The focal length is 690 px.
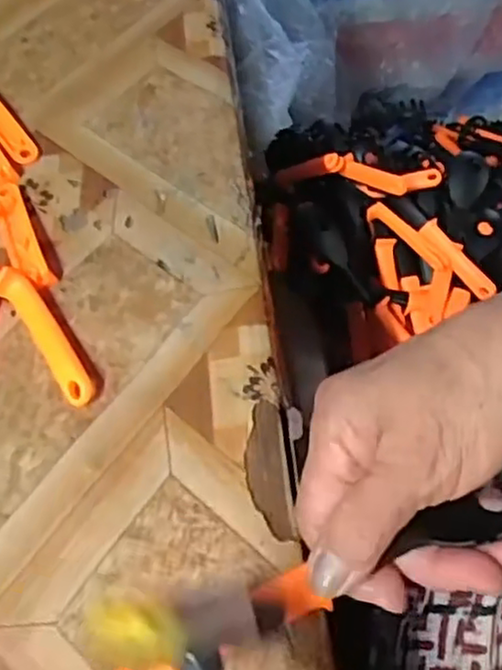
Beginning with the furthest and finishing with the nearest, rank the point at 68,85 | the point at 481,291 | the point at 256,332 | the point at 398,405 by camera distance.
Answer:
1. the point at 481,291
2. the point at 68,85
3. the point at 256,332
4. the point at 398,405

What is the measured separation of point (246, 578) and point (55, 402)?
0.368ft

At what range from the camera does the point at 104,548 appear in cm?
27.6

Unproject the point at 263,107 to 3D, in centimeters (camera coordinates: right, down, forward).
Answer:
(1.3, -24.2, 70.7)

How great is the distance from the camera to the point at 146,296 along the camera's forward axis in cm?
33.1

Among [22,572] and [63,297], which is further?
[63,297]

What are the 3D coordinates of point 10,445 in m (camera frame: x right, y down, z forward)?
(-0.100, 0.045, 0.302)

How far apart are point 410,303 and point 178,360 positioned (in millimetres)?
293

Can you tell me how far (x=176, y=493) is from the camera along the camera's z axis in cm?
28.6

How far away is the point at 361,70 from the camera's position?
1132 millimetres

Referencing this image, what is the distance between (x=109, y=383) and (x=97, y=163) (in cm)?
13.6

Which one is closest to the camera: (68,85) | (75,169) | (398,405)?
(398,405)

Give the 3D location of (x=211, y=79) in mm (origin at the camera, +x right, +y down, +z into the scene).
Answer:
(-25, -156, 406)

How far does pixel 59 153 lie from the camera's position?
38.8 cm

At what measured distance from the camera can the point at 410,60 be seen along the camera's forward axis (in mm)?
1144

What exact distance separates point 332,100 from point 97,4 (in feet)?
1.677

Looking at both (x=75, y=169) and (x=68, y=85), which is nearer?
(x=75, y=169)

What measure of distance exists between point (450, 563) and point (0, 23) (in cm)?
42.9

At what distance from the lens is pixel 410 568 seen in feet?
0.865

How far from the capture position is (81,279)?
0.341 metres

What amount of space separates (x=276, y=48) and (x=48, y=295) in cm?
52.3

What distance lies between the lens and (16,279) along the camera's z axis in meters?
0.331
